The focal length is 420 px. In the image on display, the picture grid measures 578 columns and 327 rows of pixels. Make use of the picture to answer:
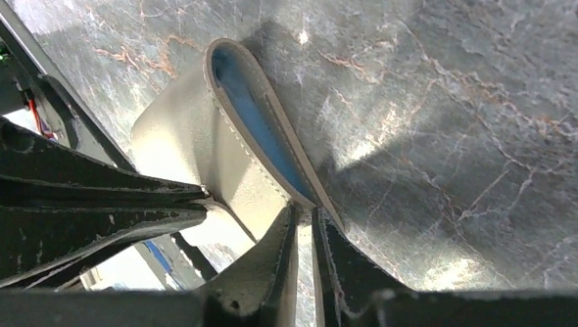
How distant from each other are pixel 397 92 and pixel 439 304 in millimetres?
81

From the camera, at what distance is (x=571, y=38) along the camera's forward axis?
7.2cm

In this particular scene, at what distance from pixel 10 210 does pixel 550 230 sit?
124mm

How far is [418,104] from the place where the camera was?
0.337 ft

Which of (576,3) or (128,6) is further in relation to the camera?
(128,6)

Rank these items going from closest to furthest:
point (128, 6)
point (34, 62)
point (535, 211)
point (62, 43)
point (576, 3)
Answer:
point (576, 3)
point (535, 211)
point (128, 6)
point (62, 43)
point (34, 62)

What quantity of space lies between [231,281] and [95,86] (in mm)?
260

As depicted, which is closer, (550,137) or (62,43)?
(550,137)

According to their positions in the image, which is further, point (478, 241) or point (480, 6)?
point (478, 241)

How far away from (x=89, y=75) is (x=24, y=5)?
0.102 meters

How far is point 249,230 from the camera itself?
0.172 metres

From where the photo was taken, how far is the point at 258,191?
0.507ft

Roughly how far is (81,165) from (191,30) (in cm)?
7.0

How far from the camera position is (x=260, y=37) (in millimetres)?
137

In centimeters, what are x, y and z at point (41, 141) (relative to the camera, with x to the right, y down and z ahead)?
(-6.7, -0.6, 11.7)

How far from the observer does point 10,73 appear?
0.414m

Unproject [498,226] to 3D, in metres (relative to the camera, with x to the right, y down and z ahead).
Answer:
(0.051, 0.016, 0.101)

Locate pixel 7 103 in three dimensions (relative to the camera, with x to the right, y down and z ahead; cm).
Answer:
(-26.8, -5.8, 41.5)

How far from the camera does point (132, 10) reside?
0.653 ft

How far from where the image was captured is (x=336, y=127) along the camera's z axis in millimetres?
130

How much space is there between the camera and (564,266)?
9.2 centimetres

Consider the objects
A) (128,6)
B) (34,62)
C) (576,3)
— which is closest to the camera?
(576,3)

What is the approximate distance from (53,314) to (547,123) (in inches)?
3.42
